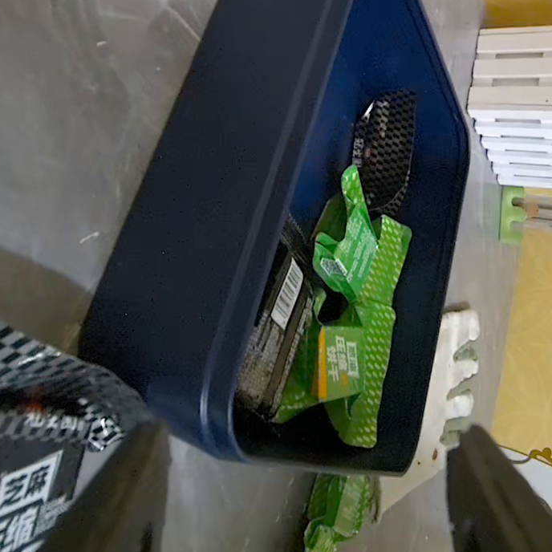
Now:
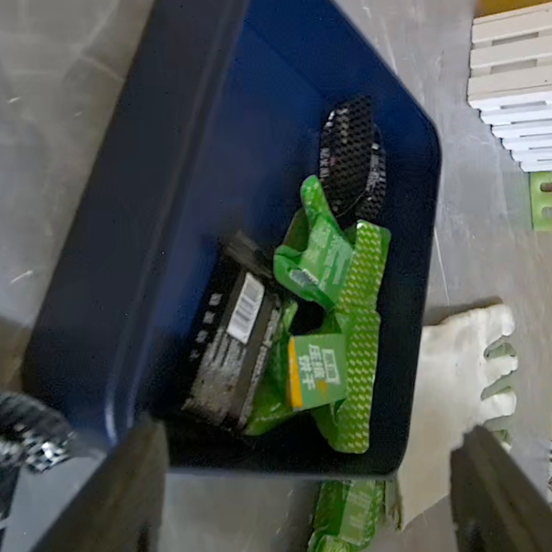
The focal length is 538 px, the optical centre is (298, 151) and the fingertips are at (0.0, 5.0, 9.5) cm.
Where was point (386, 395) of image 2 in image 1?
[395, 392]
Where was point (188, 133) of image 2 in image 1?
[292, 108]
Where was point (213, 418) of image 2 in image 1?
[251, 404]
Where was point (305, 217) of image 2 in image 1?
[342, 206]
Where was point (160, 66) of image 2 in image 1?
[248, 30]
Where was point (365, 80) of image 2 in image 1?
[406, 75]
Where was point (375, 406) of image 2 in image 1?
[385, 402]
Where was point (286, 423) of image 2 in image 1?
[304, 412]
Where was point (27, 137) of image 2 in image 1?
[110, 86]
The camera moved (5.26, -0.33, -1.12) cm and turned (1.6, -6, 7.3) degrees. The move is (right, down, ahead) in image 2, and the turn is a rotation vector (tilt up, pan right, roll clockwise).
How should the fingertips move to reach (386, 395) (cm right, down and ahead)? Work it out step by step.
Same point in image 1: (395, 392)
Lens distortion: small
With the camera's turn undone = (395, 392) rotated by (-1.6, 6, -7.3) degrees = (489, 399)
Disparity in x = 489 - 386 = 103 px
Pixels from centre = 489 - 298 = 191 px
Depth = (focal length * move right - pixels from centre * move ahead) / disparity = (538 * 5.26 - 191 * (-1.12)) / 103 = (2829.88 - (-213.92)) / 103 = 3043.8 / 103 = 29.6 cm
Right of the camera: about 4.8 cm
Down from the camera: about 12.6 cm
Offset = (right, down, depth) - fingertips = (4.8, 12.6, 29.6) - (0.0, 5.0, 9.5) = (4.8, 7.6, 20.1) cm
Between the fingers? no
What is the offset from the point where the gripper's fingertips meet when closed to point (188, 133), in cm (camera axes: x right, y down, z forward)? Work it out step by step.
Same point in image 1: (292, 108)
Lens distortion: small
With the camera's turn undone = (292, 108) rotated by (-1.6, 6, -7.3) degrees = (344, 120)
Disparity in x = 344 - 188 = 156 px
Pixels from centre = 344 - 298 = 46 px
Depth = (focal length * move right - pixels from centre * move ahead) / disparity = (538 * 5.26 - 46 * (-1.12)) / 156 = (2829.88 - (-51.52)) / 156 = 2881.4 / 156 = 18.5 cm
Right of the camera = (x - centre x) * depth / focal length = (188 - 298) * 18.5 / 538 = -3.8 cm
Down from the camera = (y - centre y) * depth / focal length = (133 - 151) * 18.5 / 538 = -0.6 cm
Offset = (right, down, depth) - fingertips = (-3.8, -0.6, 18.5) - (0.0, 5.0, 9.5) = (-3.8, -5.6, 9.0) cm
Between the fingers? no
